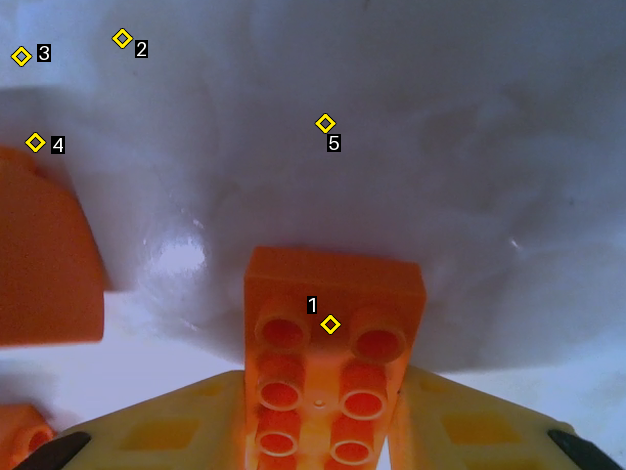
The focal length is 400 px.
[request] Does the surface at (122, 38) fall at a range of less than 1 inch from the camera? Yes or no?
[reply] no
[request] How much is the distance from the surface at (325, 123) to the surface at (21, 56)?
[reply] 2.0 inches
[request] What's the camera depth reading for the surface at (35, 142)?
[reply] 2.9 inches
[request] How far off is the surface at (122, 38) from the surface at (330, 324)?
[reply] 2.3 inches
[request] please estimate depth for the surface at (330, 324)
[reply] 2.9 inches
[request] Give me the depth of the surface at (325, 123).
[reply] 2.6 inches
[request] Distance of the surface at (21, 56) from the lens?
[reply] 2.6 inches
